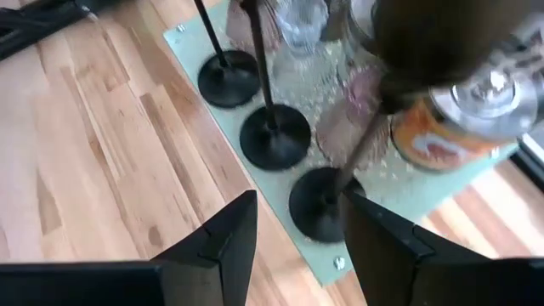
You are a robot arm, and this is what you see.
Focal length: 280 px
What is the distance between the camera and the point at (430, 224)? around 36.0cm
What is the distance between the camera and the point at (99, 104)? around 45.5cm
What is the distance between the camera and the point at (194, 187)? around 40.1cm
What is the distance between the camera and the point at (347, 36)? around 21.3cm
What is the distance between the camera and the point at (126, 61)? around 47.3cm
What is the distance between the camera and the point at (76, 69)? around 47.9cm
